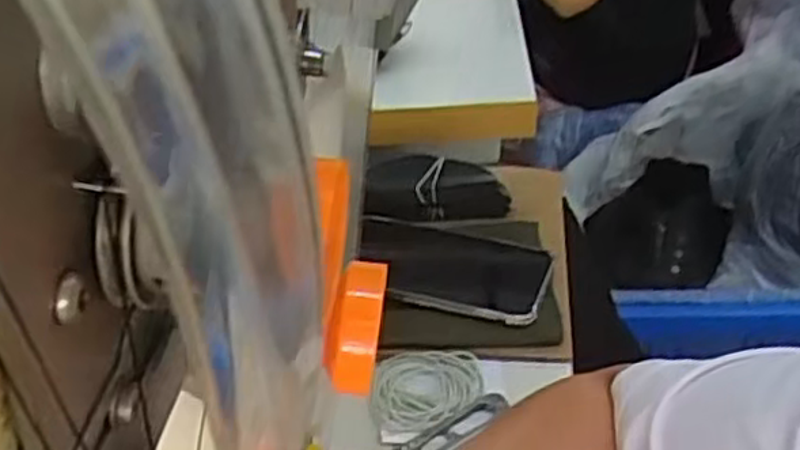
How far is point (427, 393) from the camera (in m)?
0.594
